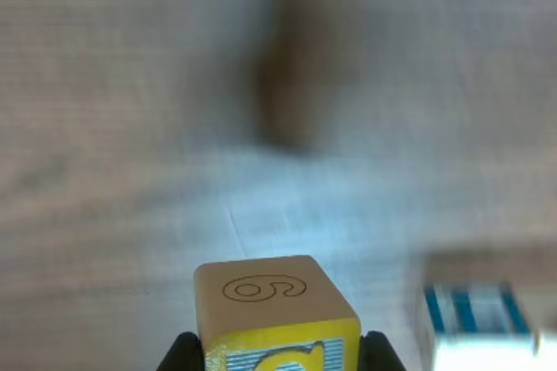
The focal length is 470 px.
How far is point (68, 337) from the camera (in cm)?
20.0
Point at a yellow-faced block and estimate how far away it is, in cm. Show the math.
Pixel: (279, 325)
Endpoints: (207, 361), (357, 348)
Size in the image = sqrt((357 - 207)**2 + (361 - 348)**2) = 151 px
Actual size ~ 2.8 cm
Depth = focal length * actual size / size in the image = 470 * 2.8 / 151 = 8.7 cm
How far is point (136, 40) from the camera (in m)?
0.137
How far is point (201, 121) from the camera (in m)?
0.147
